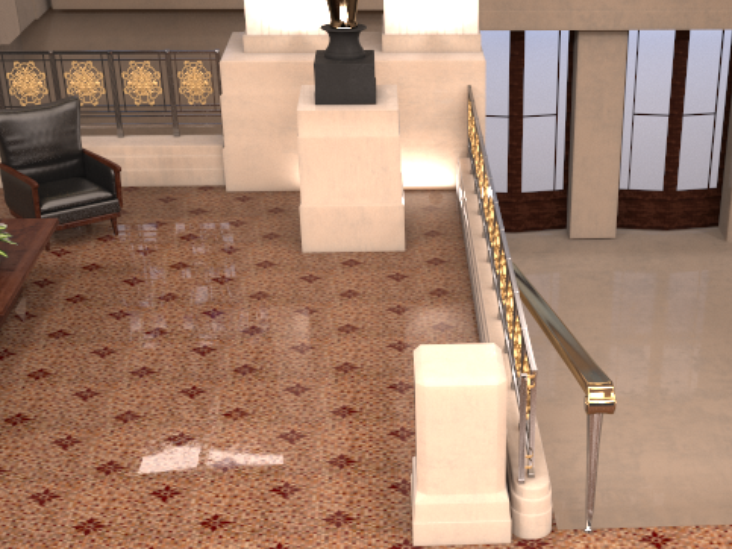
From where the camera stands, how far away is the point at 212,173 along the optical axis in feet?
35.1

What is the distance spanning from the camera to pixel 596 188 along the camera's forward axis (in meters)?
17.7

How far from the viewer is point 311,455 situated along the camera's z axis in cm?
670

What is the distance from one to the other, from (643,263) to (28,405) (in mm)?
11267

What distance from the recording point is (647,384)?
14.0 metres

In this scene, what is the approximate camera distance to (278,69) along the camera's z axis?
33.7ft

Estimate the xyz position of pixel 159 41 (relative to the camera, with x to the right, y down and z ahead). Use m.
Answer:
(-2.51, -2.81, 17.60)

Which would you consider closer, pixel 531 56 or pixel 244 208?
pixel 244 208

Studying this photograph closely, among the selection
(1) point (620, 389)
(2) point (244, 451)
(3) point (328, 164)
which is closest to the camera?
(2) point (244, 451)

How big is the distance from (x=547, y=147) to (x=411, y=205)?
8025 mm

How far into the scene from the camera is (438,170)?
10503 millimetres

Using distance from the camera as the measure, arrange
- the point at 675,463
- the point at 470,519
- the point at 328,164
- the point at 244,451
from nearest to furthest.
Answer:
the point at 470,519 → the point at 244,451 → the point at 328,164 → the point at 675,463

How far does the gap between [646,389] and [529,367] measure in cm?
834

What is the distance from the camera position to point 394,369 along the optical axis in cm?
760

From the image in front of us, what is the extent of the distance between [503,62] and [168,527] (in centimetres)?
1223

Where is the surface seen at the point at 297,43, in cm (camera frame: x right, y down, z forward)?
(-49, -168, 1046)

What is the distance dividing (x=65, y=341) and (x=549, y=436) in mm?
6157

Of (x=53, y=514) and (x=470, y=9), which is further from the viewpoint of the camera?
(x=470, y=9)

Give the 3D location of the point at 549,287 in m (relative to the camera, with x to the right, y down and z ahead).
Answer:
(2.26, 0.15, 16.53)

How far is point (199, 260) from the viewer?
9.26m

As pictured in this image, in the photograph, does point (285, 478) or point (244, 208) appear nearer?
point (285, 478)

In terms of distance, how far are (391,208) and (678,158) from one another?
9542mm

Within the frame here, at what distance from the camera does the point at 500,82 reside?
17.5 metres
